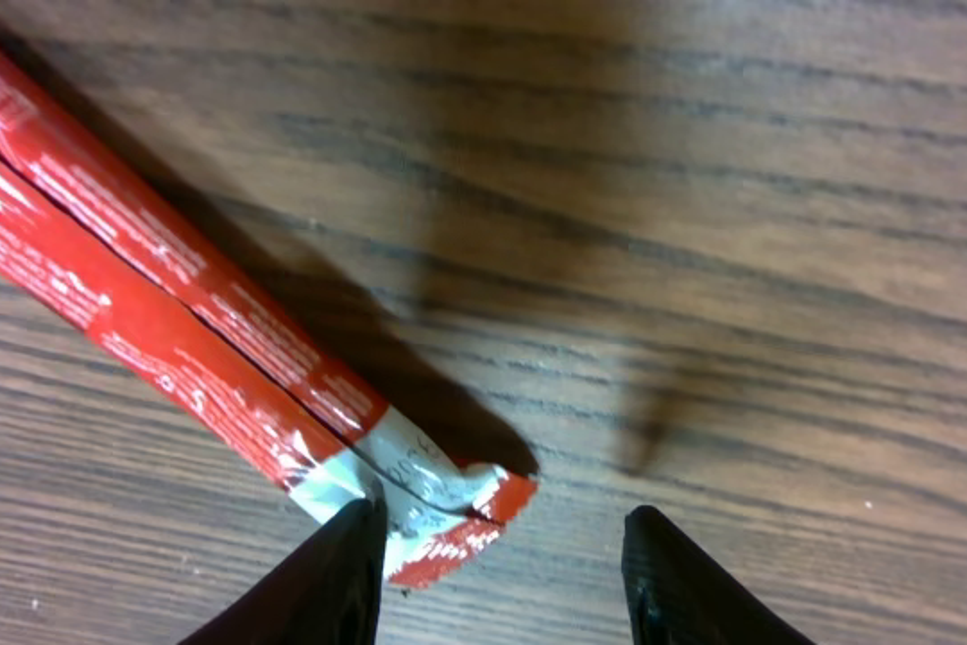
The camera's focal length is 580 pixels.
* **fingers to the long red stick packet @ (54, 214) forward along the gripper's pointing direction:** 0.9 cm
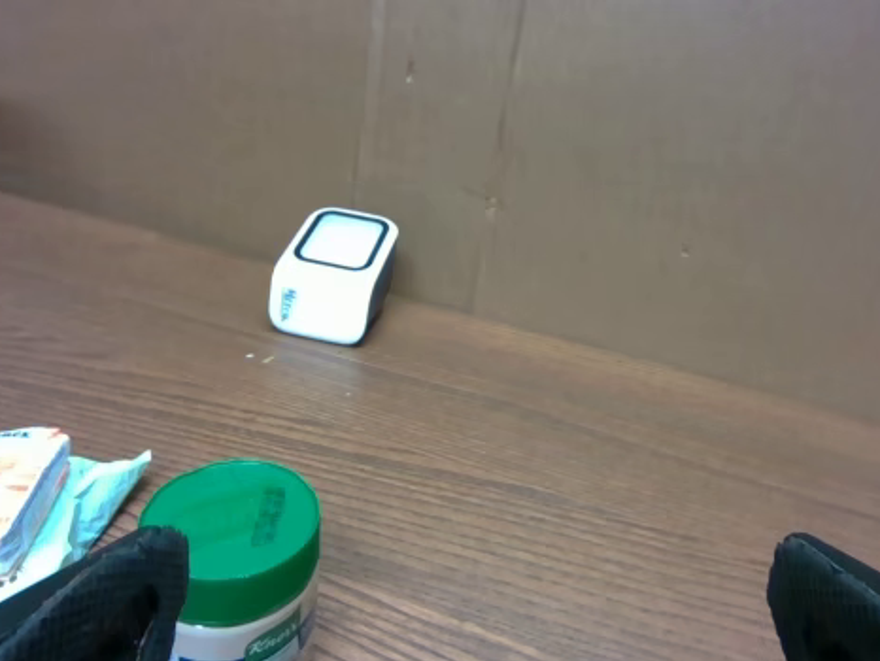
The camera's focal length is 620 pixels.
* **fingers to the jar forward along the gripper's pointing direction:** 11.5 cm
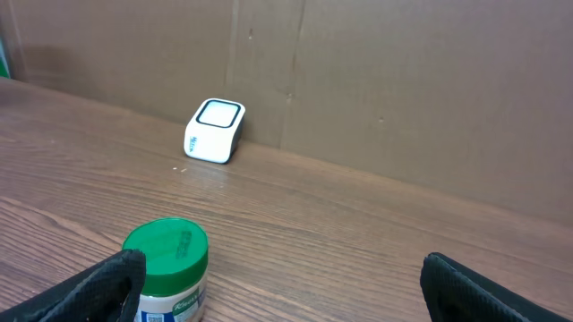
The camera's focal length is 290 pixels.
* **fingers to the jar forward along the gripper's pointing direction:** 11.6 cm
